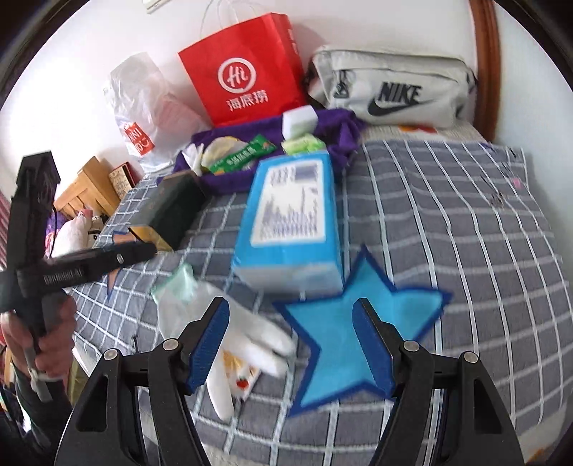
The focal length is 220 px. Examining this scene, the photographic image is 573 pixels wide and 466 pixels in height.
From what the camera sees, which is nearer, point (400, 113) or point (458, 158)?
point (458, 158)

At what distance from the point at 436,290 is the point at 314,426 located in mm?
155

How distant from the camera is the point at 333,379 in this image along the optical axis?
152mm

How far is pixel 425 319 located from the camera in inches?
6.12

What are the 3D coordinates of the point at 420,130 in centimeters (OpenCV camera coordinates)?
(25.9, -22.8, 34.4)

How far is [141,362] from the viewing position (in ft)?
0.204

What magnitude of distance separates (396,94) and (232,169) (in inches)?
13.48

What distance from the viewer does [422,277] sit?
0.573ft

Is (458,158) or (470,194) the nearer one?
(470,194)

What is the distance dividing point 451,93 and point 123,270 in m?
0.709

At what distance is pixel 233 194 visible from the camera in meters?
0.342

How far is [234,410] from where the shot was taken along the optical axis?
152 mm

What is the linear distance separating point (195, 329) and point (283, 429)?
130mm

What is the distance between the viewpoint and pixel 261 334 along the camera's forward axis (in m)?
0.179

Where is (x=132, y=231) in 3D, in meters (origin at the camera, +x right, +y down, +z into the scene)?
(-0.248, -0.020, 0.281)

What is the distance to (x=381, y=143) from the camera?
0.332 meters

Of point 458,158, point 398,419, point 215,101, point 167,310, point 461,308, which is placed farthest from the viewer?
point 215,101

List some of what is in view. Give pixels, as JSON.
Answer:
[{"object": "glove", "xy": [229, 333]}]
